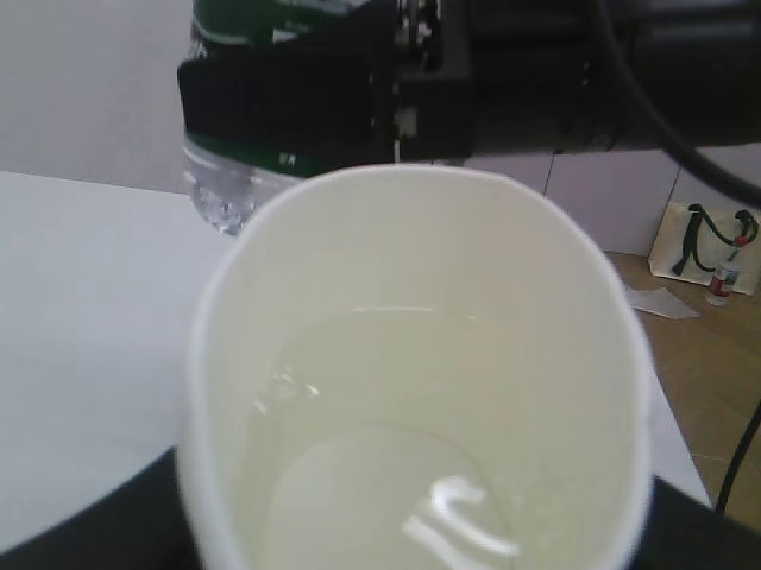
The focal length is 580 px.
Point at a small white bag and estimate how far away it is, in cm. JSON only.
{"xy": [708, 244], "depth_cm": 204.9}
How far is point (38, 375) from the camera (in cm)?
29.2
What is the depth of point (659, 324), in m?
1.831
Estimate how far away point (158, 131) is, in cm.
82.2
